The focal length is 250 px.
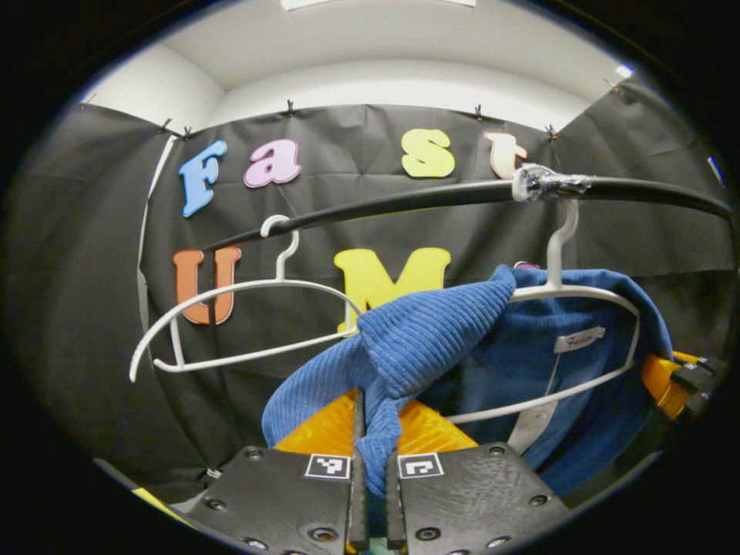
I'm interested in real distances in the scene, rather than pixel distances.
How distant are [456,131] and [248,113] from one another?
2.673ft

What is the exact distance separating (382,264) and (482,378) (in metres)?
0.529

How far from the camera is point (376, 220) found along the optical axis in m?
0.667

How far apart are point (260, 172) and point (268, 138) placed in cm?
16.0

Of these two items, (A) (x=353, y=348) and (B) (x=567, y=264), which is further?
(B) (x=567, y=264)

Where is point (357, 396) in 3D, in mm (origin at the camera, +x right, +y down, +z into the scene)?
(-7, 72, 116)

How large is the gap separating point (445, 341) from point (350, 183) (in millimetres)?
678

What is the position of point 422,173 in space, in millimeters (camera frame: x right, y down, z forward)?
(155, -355, 664)

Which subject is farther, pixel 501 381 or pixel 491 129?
pixel 491 129

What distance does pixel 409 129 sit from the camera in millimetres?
669

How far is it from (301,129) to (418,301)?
851 millimetres

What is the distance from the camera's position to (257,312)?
26.73 inches

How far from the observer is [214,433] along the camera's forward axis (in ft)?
2.319

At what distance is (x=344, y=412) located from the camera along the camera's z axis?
0.101 meters

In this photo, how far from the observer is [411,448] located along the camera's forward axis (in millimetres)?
72

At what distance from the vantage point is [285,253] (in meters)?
0.301

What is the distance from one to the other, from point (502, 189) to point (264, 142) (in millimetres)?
854

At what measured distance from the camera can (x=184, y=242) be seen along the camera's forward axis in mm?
687

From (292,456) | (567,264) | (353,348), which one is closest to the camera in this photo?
(292,456)

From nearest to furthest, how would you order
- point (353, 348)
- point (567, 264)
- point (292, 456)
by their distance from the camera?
point (292, 456) < point (353, 348) < point (567, 264)

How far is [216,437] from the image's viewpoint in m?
0.707

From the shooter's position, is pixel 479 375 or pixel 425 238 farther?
pixel 425 238

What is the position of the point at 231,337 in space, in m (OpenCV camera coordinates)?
(-0.456, 0.220, 0.689)
